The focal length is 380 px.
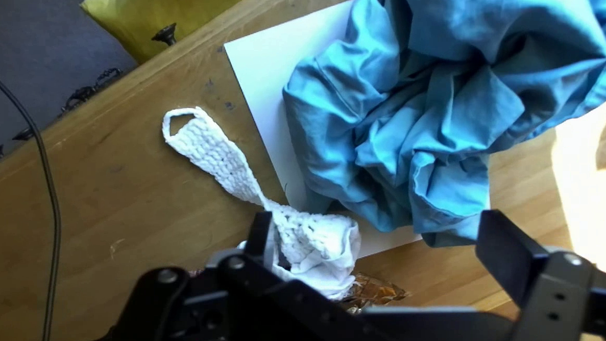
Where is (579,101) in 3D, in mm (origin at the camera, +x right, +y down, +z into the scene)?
(189, -47, 261)

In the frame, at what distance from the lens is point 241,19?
1.061 ft

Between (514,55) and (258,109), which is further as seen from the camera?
(258,109)

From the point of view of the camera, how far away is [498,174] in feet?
1.383

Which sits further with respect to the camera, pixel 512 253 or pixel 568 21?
pixel 568 21

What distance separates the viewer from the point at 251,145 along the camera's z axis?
0.378m

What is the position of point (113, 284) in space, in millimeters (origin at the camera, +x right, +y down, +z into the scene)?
(-222, 134, 448)

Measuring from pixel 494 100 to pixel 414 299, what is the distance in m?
0.324

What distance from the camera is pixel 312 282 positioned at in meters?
0.382

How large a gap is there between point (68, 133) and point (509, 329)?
38.6 centimetres

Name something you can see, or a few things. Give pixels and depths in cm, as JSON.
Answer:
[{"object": "white sheet", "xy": [267, 87], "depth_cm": 34.8}, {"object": "crumpled blue cloth", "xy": [439, 107], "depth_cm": 29.8}]

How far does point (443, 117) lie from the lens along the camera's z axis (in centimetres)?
29.0

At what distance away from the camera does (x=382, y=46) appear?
0.277 metres

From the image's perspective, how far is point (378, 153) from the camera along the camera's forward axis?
30.0 centimetres

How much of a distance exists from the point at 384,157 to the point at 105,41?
3.394 ft

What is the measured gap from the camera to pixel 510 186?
431mm

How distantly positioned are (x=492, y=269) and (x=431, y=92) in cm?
18.8

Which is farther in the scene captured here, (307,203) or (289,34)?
(307,203)
